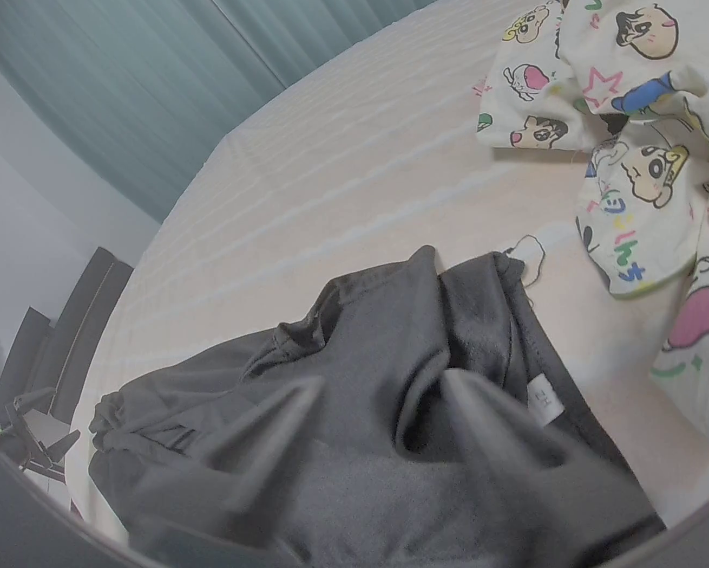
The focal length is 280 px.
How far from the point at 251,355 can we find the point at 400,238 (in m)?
0.151

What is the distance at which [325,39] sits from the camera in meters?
0.993

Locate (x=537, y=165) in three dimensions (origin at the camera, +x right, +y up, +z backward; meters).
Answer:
(0.135, 0.083, -0.168)

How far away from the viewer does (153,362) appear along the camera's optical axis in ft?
1.222

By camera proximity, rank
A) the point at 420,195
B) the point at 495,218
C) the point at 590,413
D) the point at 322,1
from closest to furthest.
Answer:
the point at 590,413 → the point at 495,218 → the point at 420,195 → the point at 322,1

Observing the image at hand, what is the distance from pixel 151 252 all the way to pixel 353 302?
2.796 feet

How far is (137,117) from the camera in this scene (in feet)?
4.324

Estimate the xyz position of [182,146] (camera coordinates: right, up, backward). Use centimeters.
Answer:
(-113.3, 83.4, -151.3)

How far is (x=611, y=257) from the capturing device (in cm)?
9.7

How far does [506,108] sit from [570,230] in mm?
113

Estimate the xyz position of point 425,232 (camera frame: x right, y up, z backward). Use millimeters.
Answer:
(53, 38, -202)

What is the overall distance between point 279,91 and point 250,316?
140.7 cm

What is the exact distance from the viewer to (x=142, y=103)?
1.239m

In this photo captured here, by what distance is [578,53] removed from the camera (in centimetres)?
8.3

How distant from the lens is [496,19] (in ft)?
1.058

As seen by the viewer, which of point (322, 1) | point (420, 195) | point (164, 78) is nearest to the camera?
point (420, 195)

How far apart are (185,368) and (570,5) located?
0.440 metres

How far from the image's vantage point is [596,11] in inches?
2.65

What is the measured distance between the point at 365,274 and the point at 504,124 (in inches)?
6.07

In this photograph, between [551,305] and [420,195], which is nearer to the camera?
[551,305]

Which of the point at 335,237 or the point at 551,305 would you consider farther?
the point at 335,237

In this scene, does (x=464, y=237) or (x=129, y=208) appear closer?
(x=464, y=237)

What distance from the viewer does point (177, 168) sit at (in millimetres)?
1661
